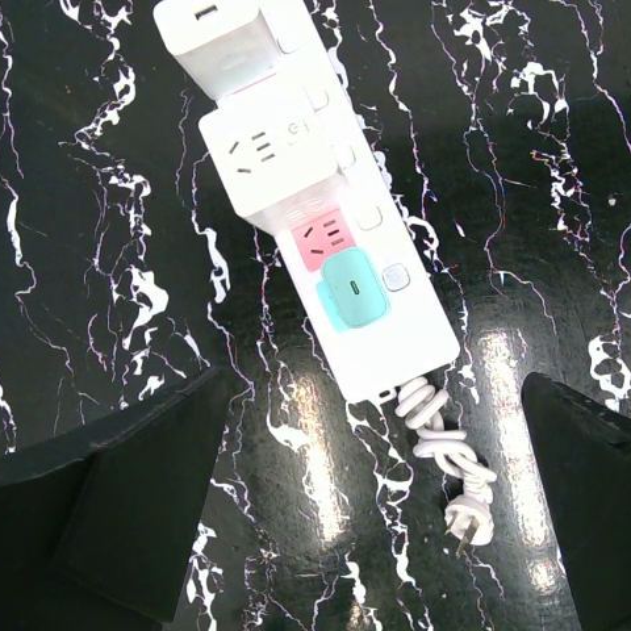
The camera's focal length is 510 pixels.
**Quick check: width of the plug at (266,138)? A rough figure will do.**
2 in.

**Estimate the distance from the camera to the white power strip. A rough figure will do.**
10 in.

